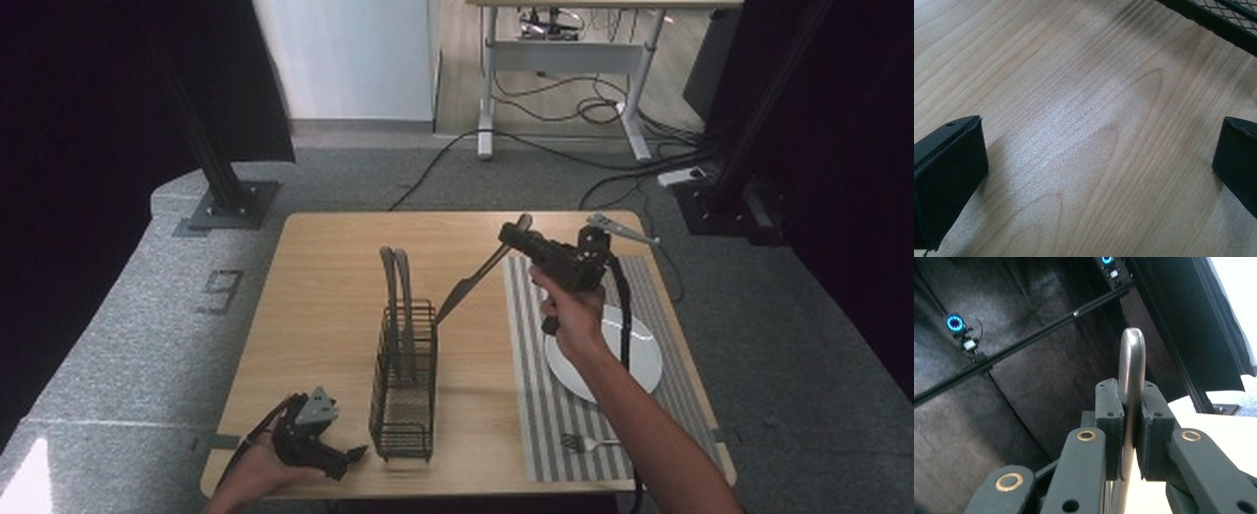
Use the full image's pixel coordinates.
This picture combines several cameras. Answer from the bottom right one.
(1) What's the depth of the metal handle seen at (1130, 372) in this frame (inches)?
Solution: 3.3 in
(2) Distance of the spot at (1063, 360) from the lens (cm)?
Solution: 131.3 cm
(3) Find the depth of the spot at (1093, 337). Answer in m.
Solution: 1.379 m
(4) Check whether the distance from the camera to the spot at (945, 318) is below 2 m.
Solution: yep
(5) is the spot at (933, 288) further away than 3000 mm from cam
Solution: nope
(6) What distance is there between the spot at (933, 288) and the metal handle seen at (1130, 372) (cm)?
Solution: 135.0 cm
